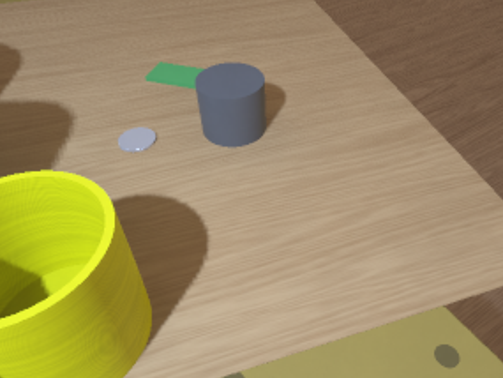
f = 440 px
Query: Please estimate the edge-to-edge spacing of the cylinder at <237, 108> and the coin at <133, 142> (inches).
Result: 1.2
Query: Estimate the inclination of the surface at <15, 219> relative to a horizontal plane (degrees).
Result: 90
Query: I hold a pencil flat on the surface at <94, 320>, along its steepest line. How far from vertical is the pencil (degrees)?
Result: 0
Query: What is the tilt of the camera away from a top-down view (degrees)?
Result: 46
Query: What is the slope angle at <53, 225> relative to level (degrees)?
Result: 90
